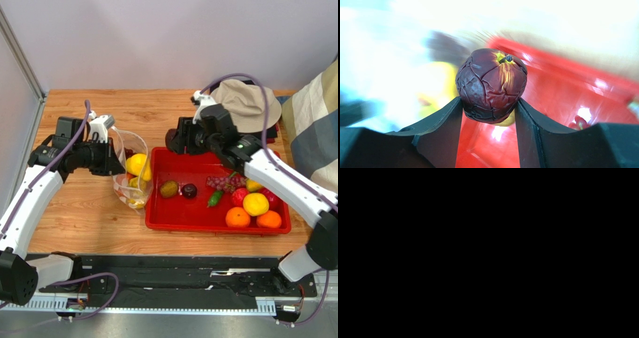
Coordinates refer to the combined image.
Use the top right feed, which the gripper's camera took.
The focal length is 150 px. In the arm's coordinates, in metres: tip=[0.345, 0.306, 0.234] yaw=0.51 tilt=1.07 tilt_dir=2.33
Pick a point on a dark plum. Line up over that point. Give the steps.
Dark plum: pixel (490, 85)
Going straight down, the gripper lands at: (487, 100)
Error right in the picture: about 0.018 m
Error up in the picture: about 0.011 m
Picture right, in the arm's axes = (cos(yaw), sin(yaw)) = (cos(0.51), sin(0.51)) = (0.873, 0.488)
Picture up, in the arm's axes = (-sin(yaw), cos(yaw)) = (-0.488, 0.873)
Move = error right * picture right + error up * picture up = 0.018 * (0.873, 0.488) + 0.011 * (-0.488, 0.873) = (0.010, 0.018) m
New position = tip + move = (0.345, 0.306) + (0.010, 0.018) = (0.355, 0.324) m
Length of the move = sqrt(0.010^2 + 0.018^2) = 0.021 m
Lined up already (within 0.02 m)? 0.021 >= 0.02, so no
